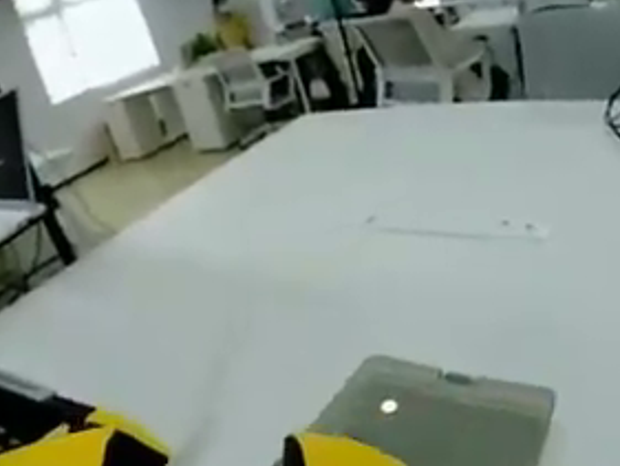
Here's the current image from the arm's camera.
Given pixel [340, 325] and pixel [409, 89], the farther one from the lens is pixel [409, 89].
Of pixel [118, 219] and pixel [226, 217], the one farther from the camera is pixel [118, 219].
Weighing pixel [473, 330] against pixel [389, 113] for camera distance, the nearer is pixel [473, 330].
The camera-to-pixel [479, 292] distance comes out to 47.4 centimeters.
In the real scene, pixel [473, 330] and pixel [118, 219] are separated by 314.5 centimeters, point to point.
